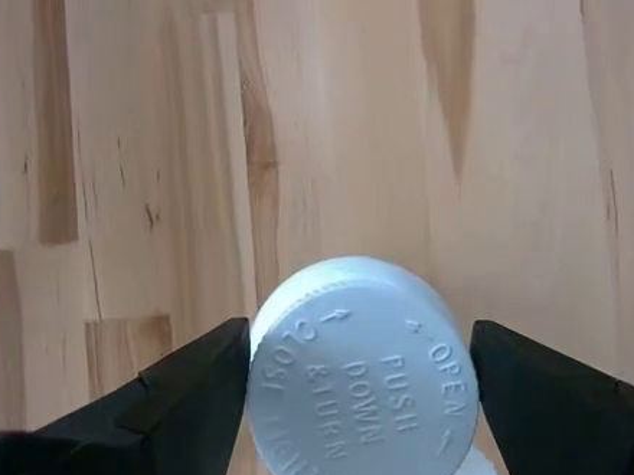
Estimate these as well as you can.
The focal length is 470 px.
1. Does the white cap @ x=294, y=344 lie more than 1 centimetre away from the gripper's fingertips in a direct line?
Yes.
2. What 3D move in camera directions (left/right, up/down, forward/back) takes the white-capped medicine bottle @ x=359, y=387 to the position of the white cap @ x=294, y=344?
Left: 1.3 centimetres, up: 0.9 centimetres and back: 0.1 centimetres.
